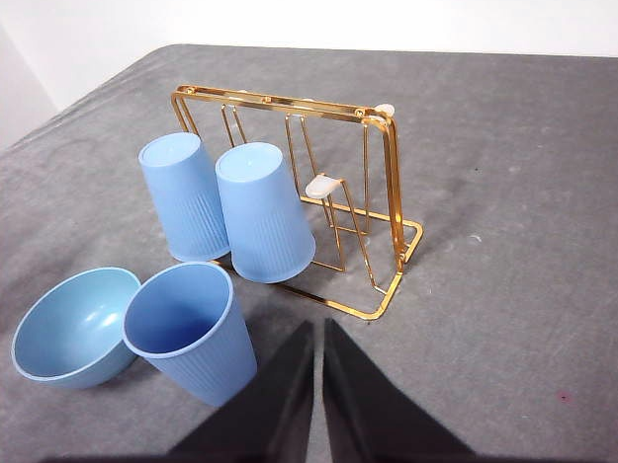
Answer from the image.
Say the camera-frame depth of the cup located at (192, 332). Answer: 15.0 inches.
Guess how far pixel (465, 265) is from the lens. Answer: 16.6 inches.
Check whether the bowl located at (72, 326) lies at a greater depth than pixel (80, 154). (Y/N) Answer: N.
